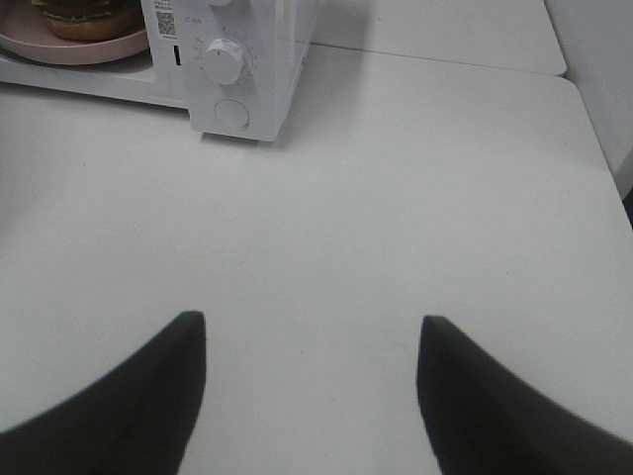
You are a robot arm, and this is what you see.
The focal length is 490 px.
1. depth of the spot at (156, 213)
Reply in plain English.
The range from the camera to the spot at (156, 213) is 461 mm.
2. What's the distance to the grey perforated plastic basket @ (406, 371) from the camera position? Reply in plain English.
I don't see any grey perforated plastic basket in this image.
